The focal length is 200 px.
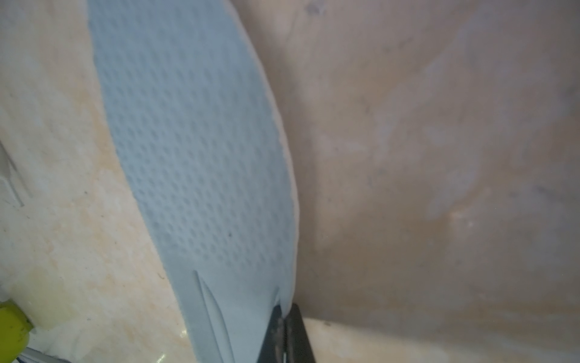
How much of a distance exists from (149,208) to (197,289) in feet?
0.151

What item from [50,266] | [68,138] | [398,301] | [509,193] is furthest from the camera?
[50,266]

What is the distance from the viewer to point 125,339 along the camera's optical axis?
197mm

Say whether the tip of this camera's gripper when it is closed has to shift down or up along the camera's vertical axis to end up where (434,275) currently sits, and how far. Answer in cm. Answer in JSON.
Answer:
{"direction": "up", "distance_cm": 2.6}

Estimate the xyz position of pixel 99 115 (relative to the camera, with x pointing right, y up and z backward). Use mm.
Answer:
(-88, 33, -95)

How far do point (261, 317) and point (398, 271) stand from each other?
0.067 metres

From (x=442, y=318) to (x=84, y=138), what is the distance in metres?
0.174

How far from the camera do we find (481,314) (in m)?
0.063

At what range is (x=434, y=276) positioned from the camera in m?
0.064

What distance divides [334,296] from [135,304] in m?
0.163

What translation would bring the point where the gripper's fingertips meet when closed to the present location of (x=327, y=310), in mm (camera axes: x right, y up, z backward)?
(16, 4, 10)

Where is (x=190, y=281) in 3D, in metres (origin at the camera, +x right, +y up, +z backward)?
(-0.051, -0.045, -0.108)

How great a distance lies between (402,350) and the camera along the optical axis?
3.07 inches

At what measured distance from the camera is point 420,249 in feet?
0.205

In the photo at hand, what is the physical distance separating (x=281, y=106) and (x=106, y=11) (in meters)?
0.068

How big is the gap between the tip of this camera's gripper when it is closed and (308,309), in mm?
11

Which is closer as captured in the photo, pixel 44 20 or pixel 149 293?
pixel 44 20

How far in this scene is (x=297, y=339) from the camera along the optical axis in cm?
7.1

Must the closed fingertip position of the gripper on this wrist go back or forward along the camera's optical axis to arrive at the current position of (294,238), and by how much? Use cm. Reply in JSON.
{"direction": "back", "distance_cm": 2.0}

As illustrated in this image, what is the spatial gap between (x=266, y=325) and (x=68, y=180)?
0.481 feet

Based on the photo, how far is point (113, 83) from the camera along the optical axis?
0.255ft

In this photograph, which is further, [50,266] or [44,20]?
[50,266]

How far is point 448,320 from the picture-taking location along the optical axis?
67mm

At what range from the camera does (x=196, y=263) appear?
99 mm

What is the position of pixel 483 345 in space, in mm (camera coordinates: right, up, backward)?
(64, -47, -66)

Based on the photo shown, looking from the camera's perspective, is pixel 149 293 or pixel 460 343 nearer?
pixel 460 343

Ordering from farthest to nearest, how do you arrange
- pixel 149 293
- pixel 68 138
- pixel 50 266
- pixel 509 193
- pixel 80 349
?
pixel 80 349
pixel 50 266
pixel 149 293
pixel 68 138
pixel 509 193
